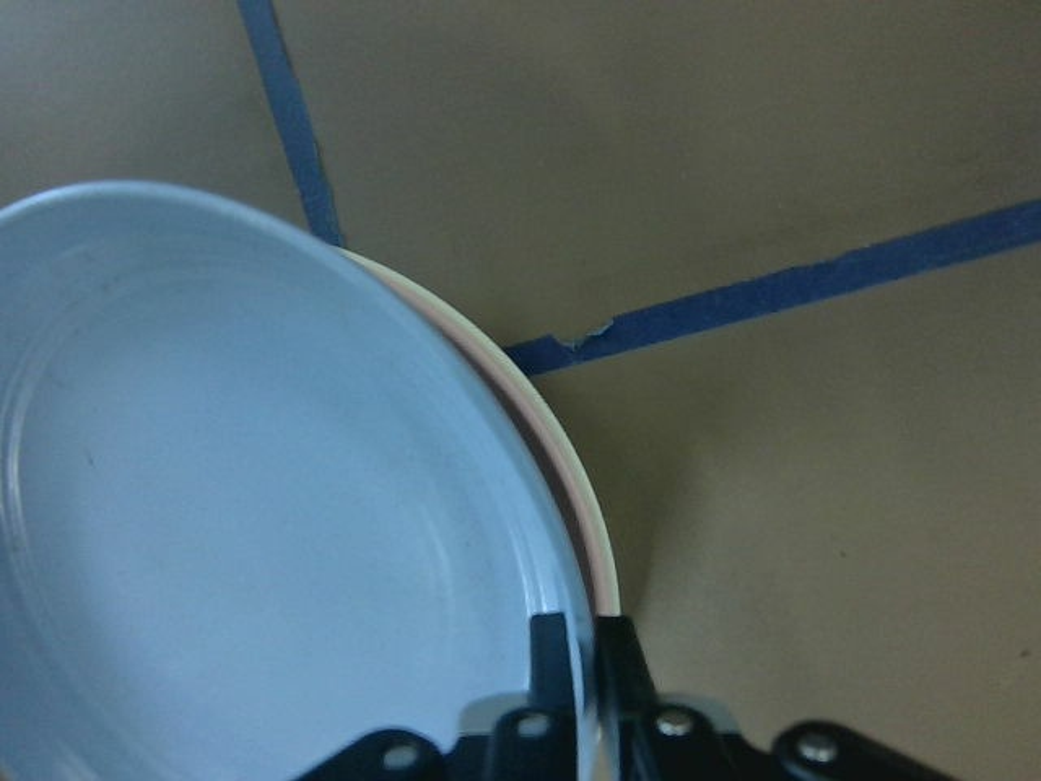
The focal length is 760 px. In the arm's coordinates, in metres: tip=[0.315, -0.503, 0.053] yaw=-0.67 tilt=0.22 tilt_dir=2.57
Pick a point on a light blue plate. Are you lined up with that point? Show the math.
Light blue plate: at (283, 537)
Where the gripper would land: (595, 611)
Error right in the image ≈ -0.090 m
Error up in the image ≈ 0.010 m
Image right, in the arm's axes = (cos(yaw), sin(yaw)) = (cos(-0.67), sin(-0.67)) = (0.784, -0.621)
Image up, in the arm's axes = (-sin(yaw), cos(yaw)) = (0.621, 0.784)
Move = error right × image right + error up × image up = -0.090 × (0.784, -0.621) + 0.010 × (0.621, 0.784) = (-0.064, 0.064) m
Goal = tip + move = (0.315, -0.503) + (-0.064, 0.064) = (0.251, -0.439) m
Length of the move = √((-0.064)² + 0.064²) = 0.091 m
Lined up (within 0.02 m)? 0.091 ≥ 0.02, so no
